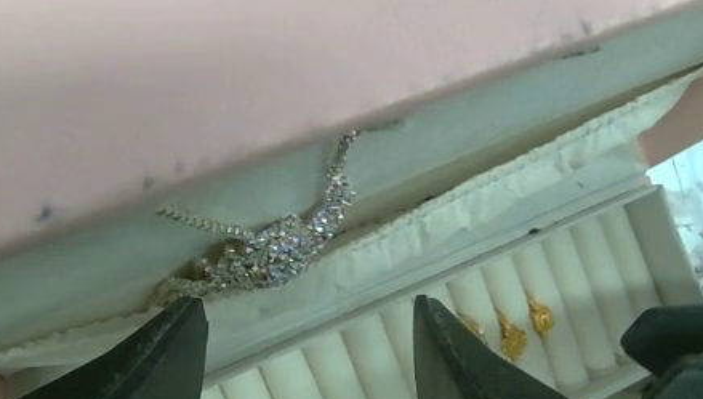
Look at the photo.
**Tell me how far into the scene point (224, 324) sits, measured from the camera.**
about 8.0 inches

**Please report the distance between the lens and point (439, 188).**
about 7.5 inches

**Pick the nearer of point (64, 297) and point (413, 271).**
point (64, 297)

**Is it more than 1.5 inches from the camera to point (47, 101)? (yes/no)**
yes

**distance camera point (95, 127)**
about 3.7 inches

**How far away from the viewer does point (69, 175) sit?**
about 3.6 inches

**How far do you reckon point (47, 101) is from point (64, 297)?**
about 2.4 inches

